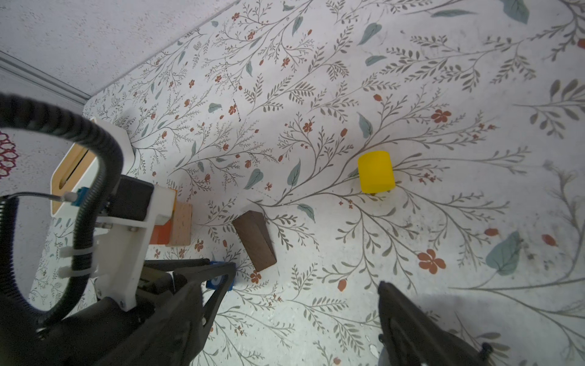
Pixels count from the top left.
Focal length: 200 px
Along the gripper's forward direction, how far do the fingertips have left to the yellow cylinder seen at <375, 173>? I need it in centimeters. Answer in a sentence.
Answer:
Projected onto the approach axis, the distance from the fingertips to the yellow cylinder seen at <375, 173> comes to 10.3 centimeters.
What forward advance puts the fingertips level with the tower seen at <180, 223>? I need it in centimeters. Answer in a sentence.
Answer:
Projected onto the approach axis, the distance from the fingertips to the tower seen at <180, 223> comes to 17.5 centimeters.
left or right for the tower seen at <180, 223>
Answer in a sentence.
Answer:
Relative to my fingers, the tower seen at <180, 223> is on my left.
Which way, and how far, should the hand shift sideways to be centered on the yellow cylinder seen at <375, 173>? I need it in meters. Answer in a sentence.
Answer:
Centering the tool tip on the yellow cylinder seen at <375, 173> calls for a sideways translation of 0.078 meters to the right.
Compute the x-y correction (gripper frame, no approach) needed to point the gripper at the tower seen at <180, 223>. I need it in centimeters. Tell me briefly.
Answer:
Go 15.6 centimeters to the left and 10.0 centimeters down.
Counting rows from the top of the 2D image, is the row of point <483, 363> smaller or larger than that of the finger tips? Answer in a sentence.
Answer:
The row number is larger for point <483, 363>.
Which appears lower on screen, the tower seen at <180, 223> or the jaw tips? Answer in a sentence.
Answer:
The jaw tips are lower in the frame.
